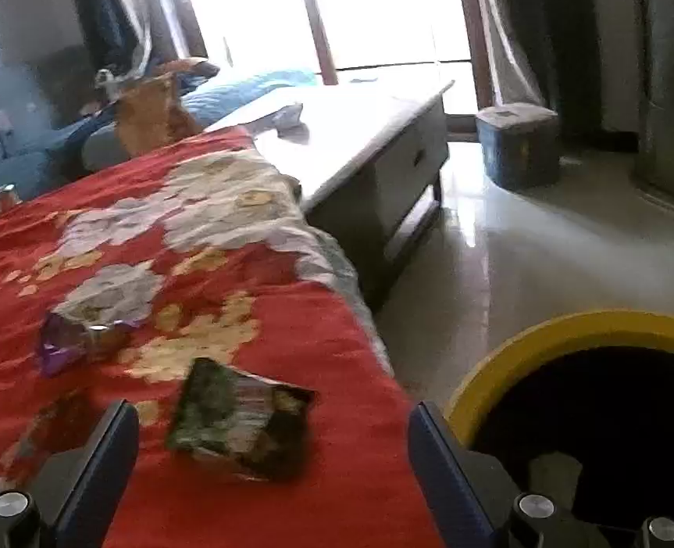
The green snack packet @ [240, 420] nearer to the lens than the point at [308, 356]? Yes.
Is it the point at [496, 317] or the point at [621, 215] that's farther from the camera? The point at [621, 215].
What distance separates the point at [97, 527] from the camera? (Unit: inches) Approx. 3.0 inches.
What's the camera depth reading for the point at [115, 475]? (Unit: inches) Approx. 3.6 inches.
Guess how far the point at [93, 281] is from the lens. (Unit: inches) Approx. 15.2 inches.
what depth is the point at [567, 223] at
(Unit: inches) Approx. 55.3 inches.
